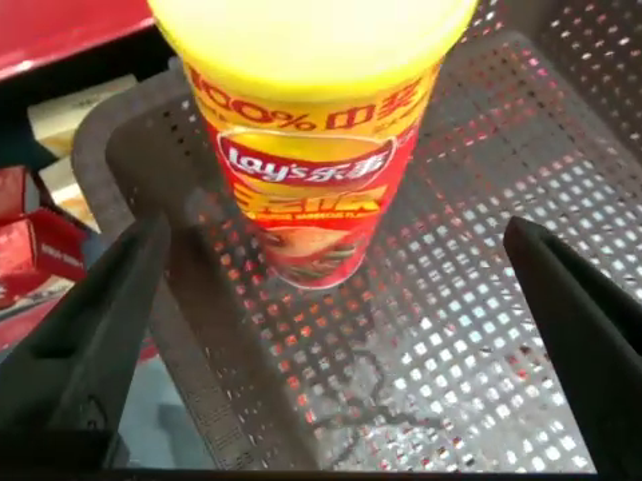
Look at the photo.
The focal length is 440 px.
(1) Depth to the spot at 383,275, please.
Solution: 11.9 in
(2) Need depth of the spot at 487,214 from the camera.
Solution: 12.6 in
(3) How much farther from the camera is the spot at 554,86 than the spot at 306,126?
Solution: 9.4 in
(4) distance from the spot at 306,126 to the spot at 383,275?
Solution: 7.9 in
